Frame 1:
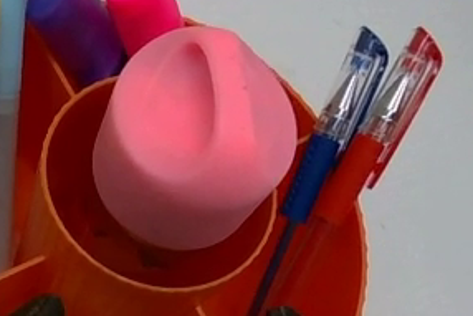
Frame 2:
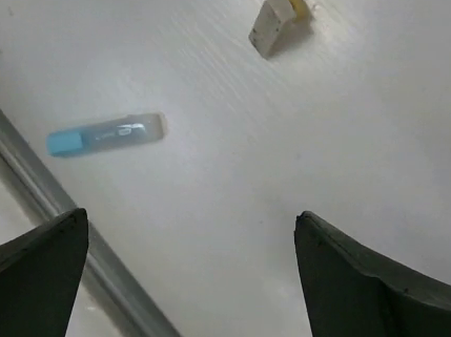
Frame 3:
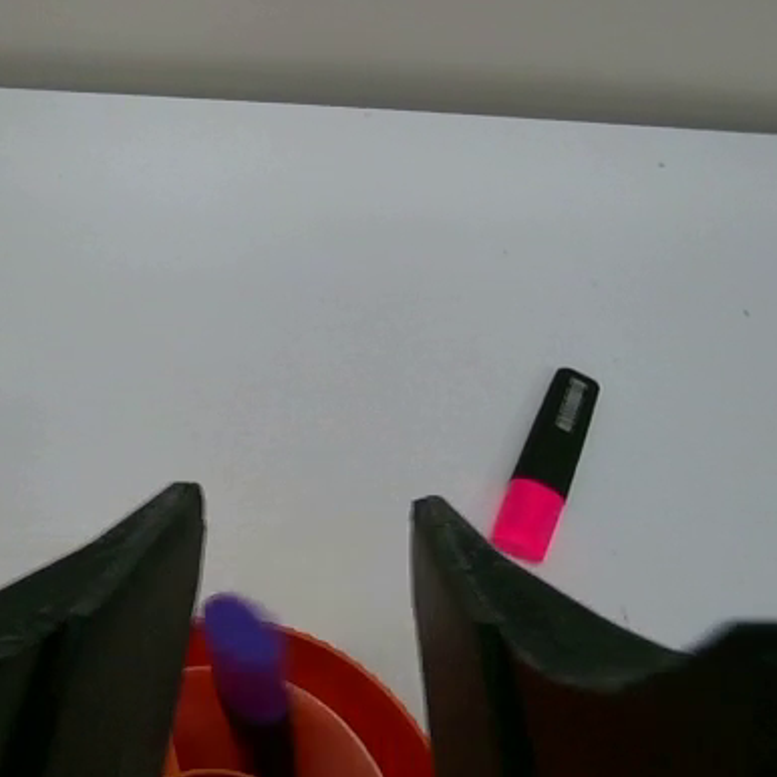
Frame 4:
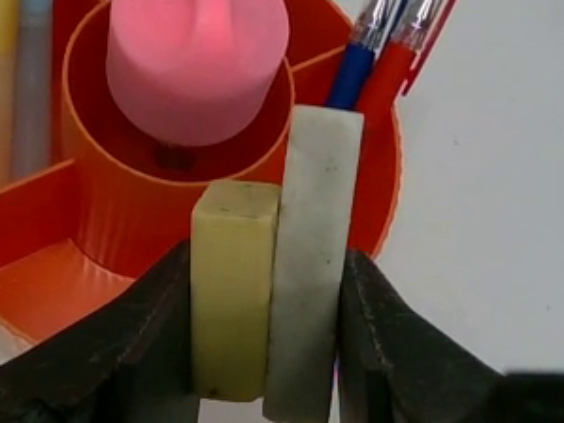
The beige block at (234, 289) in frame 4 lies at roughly 13 centimeters from the camera.
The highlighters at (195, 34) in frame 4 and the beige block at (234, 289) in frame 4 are 6 centimeters apart.
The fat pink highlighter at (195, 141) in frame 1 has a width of 5 centimeters.
